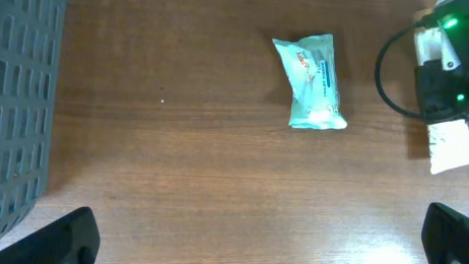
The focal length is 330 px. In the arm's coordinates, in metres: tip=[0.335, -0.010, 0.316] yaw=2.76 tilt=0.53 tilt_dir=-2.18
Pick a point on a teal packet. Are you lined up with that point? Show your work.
Teal packet: pixel (308, 54)
Spot straight below the gripper: (227, 148)
Error right in the picture ≈ 0.093 m
Error up in the picture ≈ 0.116 m
Picture right, in the arm's axes = (cos(yaw), sin(yaw)) = (cos(2.76), sin(2.76)) = (-0.928, 0.372)
Picture up, in the arm's axes = (-sin(yaw), cos(yaw)) = (-0.372, -0.928)
Move = error right * picture right + error up * picture up = 0.093 * (-0.928, 0.372) + 0.116 * (-0.372, -0.928) = (-0.129, -0.073) m
Goal = tip + move = (0.335, -0.010) + (-0.129, -0.073) = (0.206, -0.083) m
Length of the move = sqrt((-0.129)^2 + (-0.073)^2) = 0.148 m
Lined up (within 0.02 m)? 0.148 >= 0.02, so no
